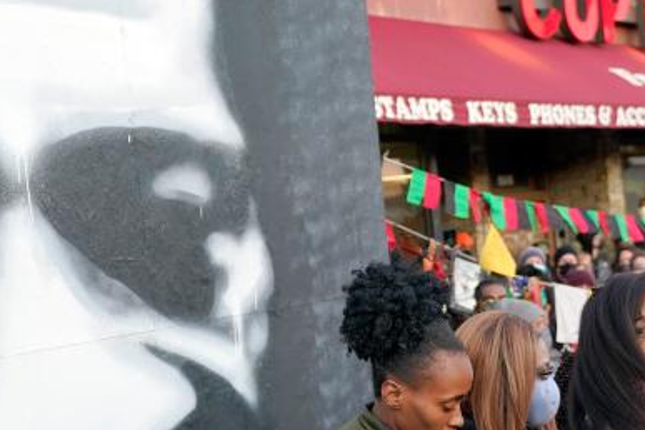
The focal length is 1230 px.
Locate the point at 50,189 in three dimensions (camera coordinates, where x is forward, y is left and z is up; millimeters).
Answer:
(3995, 883, 83)

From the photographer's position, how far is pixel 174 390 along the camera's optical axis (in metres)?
4.27

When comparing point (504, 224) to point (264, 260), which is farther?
point (504, 224)

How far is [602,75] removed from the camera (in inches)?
460

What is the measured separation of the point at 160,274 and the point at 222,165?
50 centimetres

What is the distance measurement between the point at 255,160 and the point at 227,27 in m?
0.51

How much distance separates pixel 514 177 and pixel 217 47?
344 inches

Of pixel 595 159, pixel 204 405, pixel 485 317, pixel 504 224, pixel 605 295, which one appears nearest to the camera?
pixel 605 295

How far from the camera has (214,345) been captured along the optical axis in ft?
14.6

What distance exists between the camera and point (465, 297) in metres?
8.06

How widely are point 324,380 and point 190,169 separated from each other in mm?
1012

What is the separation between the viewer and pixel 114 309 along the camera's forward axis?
414cm

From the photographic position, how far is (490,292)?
7.64 meters

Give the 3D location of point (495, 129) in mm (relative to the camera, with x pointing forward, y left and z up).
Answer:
(12624, -1773, 873)

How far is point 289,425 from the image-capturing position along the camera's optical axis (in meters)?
4.64

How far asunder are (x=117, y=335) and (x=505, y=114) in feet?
20.3

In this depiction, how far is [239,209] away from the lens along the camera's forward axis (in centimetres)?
458

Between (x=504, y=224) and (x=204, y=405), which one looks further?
(x=504, y=224)

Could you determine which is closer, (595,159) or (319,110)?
(319,110)

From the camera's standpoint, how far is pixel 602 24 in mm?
12672

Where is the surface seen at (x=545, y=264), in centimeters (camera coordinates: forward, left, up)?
(1060, -193, -43)

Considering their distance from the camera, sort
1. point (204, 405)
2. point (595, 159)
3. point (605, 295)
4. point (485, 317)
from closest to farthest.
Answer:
1. point (605, 295)
2. point (485, 317)
3. point (204, 405)
4. point (595, 159)

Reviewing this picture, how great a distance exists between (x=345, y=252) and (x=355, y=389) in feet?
1.81
